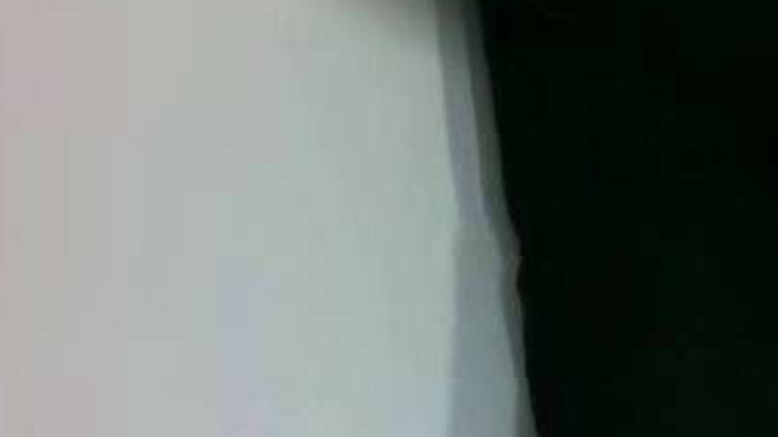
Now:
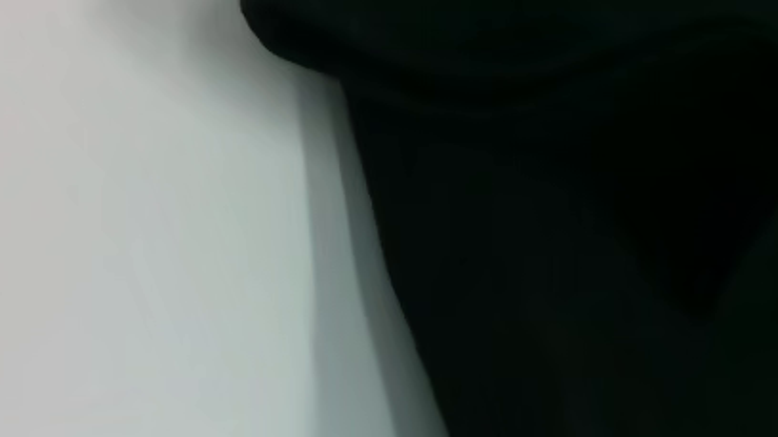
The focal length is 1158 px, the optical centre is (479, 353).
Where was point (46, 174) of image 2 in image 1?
[177, 62]
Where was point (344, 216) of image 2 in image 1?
[471, 129]
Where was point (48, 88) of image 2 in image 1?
out of view
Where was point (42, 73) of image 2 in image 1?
out of view
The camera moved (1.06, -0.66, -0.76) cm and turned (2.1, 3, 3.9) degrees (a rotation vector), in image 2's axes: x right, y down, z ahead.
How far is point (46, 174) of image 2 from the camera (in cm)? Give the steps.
In image 1: (177, 62)
Lens distortion: small
Without the rotation = (177, 62) rotated by (-2.1, -3, -3.9) degrees = (96, 126)
Shift in x = 96 − 46 = 50 px
Pixels from centre = 96 − 479 = -383 px
Depth = (focal length × move right − pixels from centre × move ahead) ÷ shift = (1158 × 1.06 − (-383) × (-0.76)) ÷ 50 = (1227.48 − 291.08) ÷ 50 = 936.4 ÷ 50 = 18.7 cm
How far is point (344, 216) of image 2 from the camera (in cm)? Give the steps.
In image 1: (471, 129)
Lens distortion: small
Without the rotation = (471, 129) rotated by (-2.1, -3, -3.9) degrees = (397, 175)
Shift in x = 397 − 344 = 53 px
Pixels from centre = 397 − 479 = -82 px
Depth = (focal length × move right − pixels from centre × move ahead) ÷ shift = (1158 × 1.06 − (-82) × (-0.76)) ÷ 53 = (1227.48 − 62.32) ÷ 53 = 1165.16 ÷ 53 = 22.0 cm
